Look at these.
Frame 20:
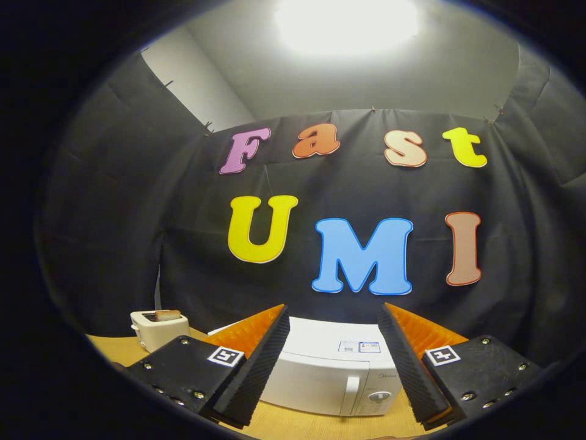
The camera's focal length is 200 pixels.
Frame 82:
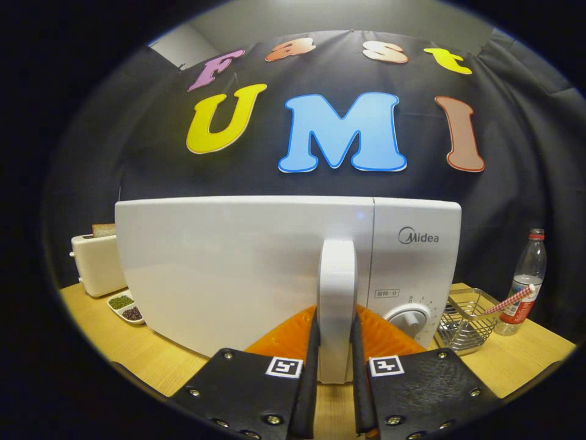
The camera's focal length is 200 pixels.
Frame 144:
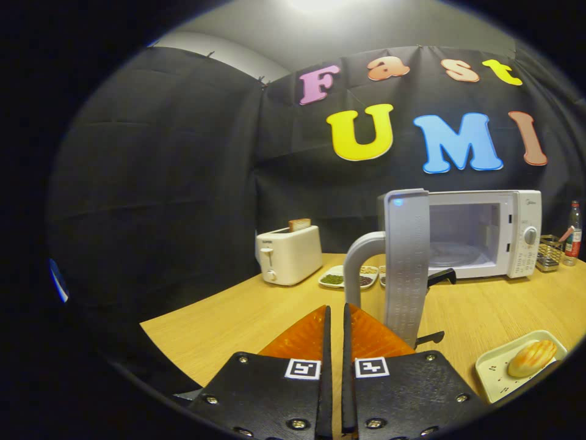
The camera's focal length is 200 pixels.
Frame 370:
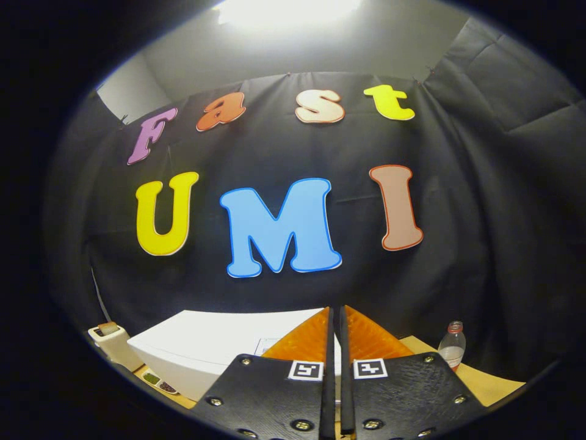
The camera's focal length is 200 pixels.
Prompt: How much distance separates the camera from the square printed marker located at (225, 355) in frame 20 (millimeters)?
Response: 70 millimetres

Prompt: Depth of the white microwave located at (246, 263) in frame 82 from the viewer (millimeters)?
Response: 152 millimetres

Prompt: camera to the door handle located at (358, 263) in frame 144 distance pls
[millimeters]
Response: 138 millimetres

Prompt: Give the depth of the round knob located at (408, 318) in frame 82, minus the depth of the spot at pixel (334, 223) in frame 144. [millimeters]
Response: -723 millimetres

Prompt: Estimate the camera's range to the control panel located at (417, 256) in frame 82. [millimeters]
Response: 122 millimetres

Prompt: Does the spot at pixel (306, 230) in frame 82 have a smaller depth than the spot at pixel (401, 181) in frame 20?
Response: yes

